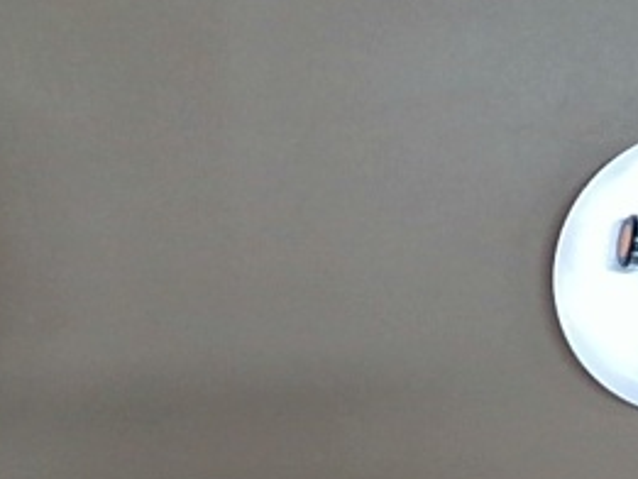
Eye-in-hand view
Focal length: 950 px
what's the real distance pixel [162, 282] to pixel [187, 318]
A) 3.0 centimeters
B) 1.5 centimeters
A) 3.0 centimeters
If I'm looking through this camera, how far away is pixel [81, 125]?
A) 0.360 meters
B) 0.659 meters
B) 0.659 meters
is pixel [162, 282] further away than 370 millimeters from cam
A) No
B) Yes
B) Yes
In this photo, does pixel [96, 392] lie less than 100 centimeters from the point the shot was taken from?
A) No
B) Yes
B) Yes
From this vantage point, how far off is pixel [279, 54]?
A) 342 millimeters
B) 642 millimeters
B) 642 millimeters
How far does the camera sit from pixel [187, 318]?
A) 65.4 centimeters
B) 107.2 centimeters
A) 65.4 centimeters
